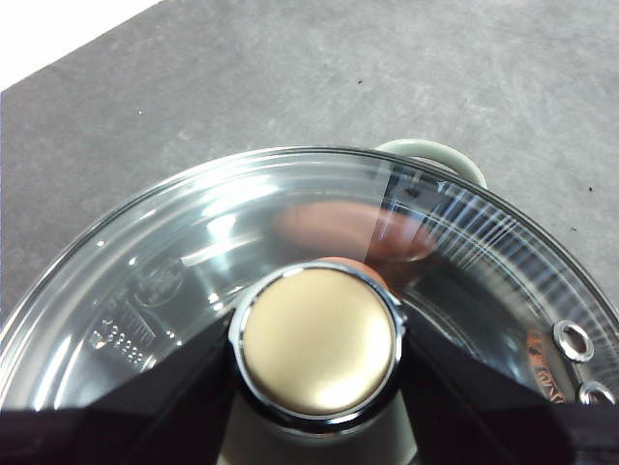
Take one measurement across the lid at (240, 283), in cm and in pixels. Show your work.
Physical size ≈ 21.8 cm
Edge pixels: (37, 283), (592, 283)
Size in pixels = 592 - 37 = 555 px
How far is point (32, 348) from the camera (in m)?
0.163
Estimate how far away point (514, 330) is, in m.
0.185
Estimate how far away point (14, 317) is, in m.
0.163
